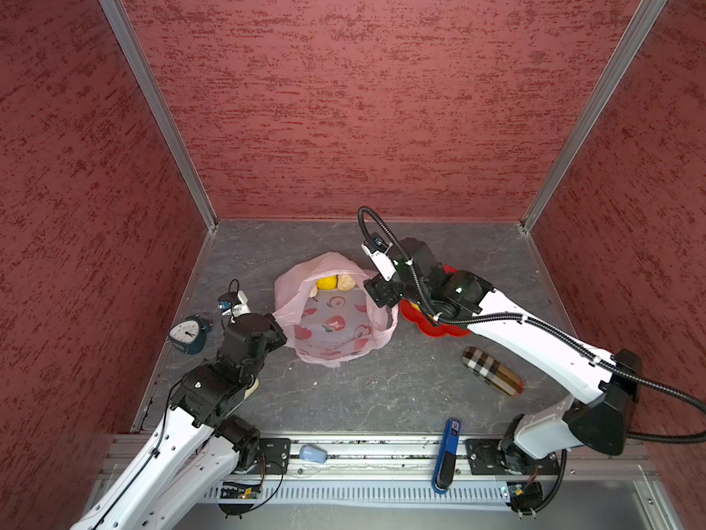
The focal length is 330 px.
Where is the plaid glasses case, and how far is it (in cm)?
(504, 379), 84.2 cm
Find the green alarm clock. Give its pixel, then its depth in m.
(188, 334), 0.899 m
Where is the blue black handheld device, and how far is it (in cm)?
(453, 426), 76.7 cm
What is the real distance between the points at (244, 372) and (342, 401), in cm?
37.6
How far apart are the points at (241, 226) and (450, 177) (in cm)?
76.9
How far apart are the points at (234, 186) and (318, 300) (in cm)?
50.7
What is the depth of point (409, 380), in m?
0.873
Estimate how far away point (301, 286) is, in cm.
82.8
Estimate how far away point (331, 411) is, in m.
0.822
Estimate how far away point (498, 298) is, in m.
0.505
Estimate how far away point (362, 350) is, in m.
0.815
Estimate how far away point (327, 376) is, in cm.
87.6
